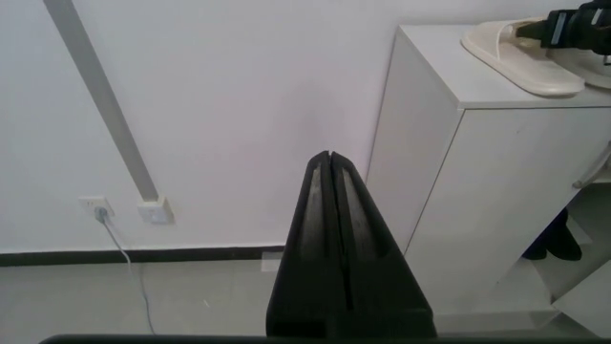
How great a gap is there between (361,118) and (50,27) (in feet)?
1.78

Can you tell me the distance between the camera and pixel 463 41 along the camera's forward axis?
0.43m

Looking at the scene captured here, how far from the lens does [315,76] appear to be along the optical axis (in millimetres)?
562

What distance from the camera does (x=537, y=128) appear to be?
0.35 meters

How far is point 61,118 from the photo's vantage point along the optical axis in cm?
58.7

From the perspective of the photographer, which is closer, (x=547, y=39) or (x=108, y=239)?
(x=547, y=39)

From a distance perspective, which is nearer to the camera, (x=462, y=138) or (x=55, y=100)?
(x=462, y=138)

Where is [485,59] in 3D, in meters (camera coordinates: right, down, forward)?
(0.229, -0.147, 0.382)

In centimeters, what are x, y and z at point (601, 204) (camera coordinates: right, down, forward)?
(60.2, 5.5, 61.4)

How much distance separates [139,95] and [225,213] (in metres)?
0.34

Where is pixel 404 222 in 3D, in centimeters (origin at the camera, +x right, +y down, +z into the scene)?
(16.5, 7.3, 50.3)

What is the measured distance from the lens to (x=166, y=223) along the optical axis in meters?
0.78

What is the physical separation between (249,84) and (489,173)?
41.0cm

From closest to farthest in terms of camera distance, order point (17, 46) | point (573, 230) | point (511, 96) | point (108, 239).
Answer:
point (511, 96), point (17, 46), point (573, 230), point (108, 239)

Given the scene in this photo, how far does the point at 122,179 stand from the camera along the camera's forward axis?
0.69 meters

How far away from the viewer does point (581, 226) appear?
2.141ft

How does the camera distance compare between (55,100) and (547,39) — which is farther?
(55,100)

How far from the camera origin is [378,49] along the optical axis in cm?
53.3

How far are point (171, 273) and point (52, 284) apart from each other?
319mm

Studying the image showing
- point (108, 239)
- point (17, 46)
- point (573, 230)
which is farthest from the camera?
point (108, 239)

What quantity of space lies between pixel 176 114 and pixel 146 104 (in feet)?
0.18

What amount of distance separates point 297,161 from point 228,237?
32.3 cm

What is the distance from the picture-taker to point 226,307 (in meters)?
0.83
